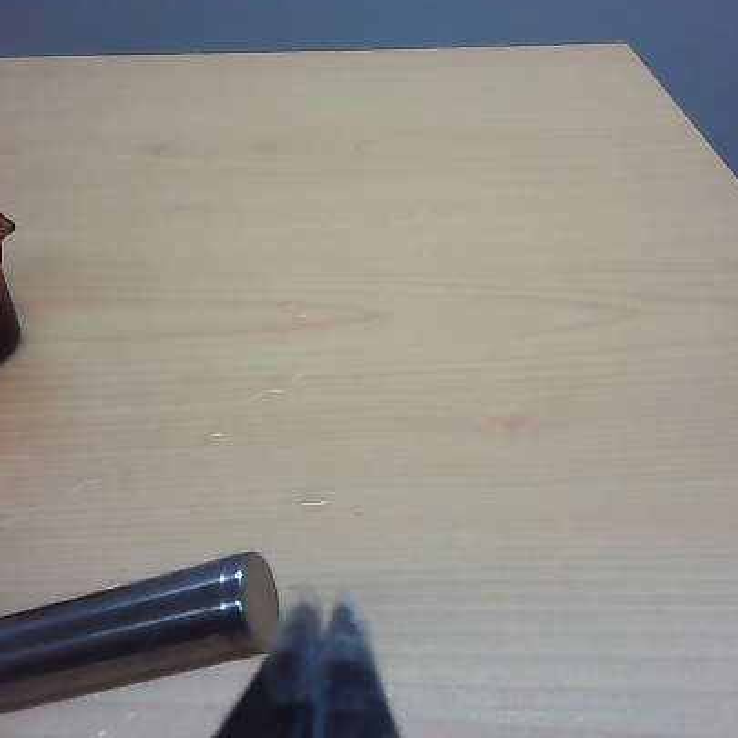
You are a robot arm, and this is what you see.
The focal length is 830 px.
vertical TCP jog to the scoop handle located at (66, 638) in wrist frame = 55mm down
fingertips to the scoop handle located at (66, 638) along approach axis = 37mm
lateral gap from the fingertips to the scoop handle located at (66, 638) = 55mm to the left
